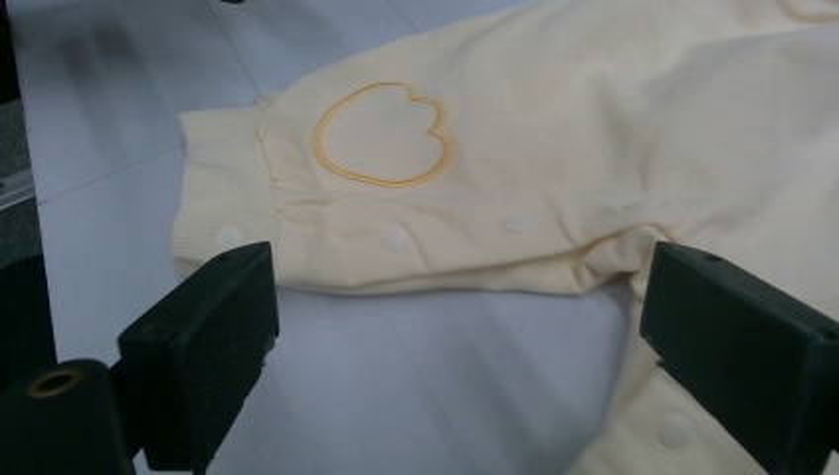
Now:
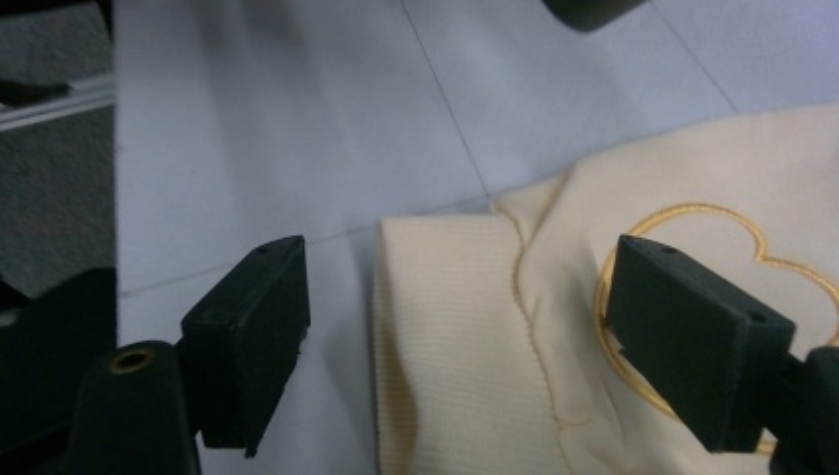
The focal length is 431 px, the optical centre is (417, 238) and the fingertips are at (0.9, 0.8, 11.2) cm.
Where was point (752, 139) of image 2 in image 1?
[417, 46]
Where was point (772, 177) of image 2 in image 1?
[423, 62]
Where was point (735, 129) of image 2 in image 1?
[403, 42]
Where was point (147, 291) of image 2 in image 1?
[60, 197]
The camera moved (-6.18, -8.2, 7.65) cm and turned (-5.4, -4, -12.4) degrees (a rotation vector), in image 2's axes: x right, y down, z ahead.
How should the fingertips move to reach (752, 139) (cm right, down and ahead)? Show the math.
Match in image 1: (417, 46)
Lens distortion: small
Corrected for the turn = (417, 46) rotated by (5.4, 4, 12.4) degrees = (496, 2)
Shift in x = 496 - 752 = -256 px
Pixels from centre = 496 - 417 = 79 px
Depth = (focal length * move right - pixels from centre * move ahead) / shift = (431 * (-6.18) - 79 * 7.65) / (-256) = (-2663.58 - 604.35) / (-256) = -3267.93 / (-256) = 12.8 cm
Right of the camera = (x - centre x) * depth / focal length = (752 - 417) * 12.8 / 431 = 9.9 cm
Down from the camera = (y - centre y) * depth / focal length = (139 - 238) * 12.8 / 431 = -2.9 cm
Offset = (right, down, depth) - fingertips = (9.9, -2.9, 12.8) - (0.9, 0.8, 11.2) = (9.0, -3.7, 1.6) cm
Would closing now pinch that exact spot? no
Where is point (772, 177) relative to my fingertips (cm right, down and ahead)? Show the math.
Match in image 1: (423, 62)
Lens distortion: small
Corrected for the turn = (423, 62) rotated by (5.4, 4, 12.4) degrees = (498, 21)
Shift in x = 498 - 772 = -274 px
Pixels from centre = 498 - 417 = 81 px
Depth = (focal length * move right - pixels from centre * move ahead) / shift = (431 * (-6.18) - 81 * 7.65) / (-274) = (-2663.58 - 619.65) / (-274) = -3283.23 / (-274) = 12.0 cm
Right of the camera = (x - centre x) * depth / focal length = (772 - 417) * 12.0 / 431 = 9.9 cm
Down from the camera = (y - centre y) * depth / focal length = (177 - 238) * 12.0 / 431 = -1.7 cm
Offset = (right, down, depth) - fingertips = (9.9, -1.7, 12.0) - (0.9, 0.8, 11.2) = (9.0, -2.5, 0.8) cm
Would closing now pinch that exact spot? no
